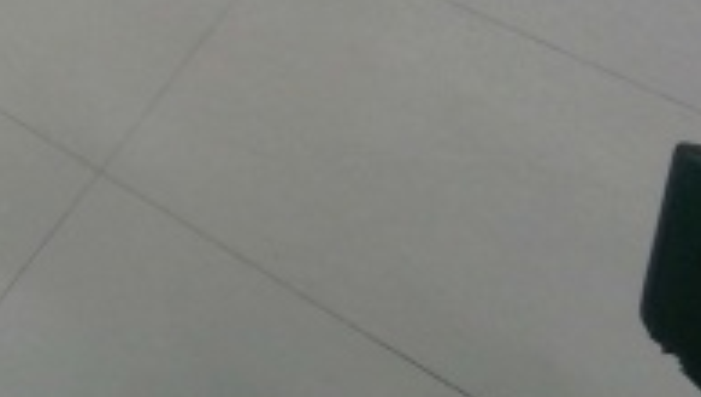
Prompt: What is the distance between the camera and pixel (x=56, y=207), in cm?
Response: Roughly 18.8 centimetres.

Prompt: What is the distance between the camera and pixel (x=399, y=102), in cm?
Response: Roughly 21.0 centimetres.

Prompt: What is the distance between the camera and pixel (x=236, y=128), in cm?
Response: Roughly 20.2 centimetres.

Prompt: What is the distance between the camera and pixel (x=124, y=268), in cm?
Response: Roughly 18.4 centimetres.

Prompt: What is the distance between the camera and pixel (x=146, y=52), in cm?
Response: Roughly 20.8 centimetres.

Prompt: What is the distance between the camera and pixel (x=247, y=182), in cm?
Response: Roughly 19.6 centimetres.

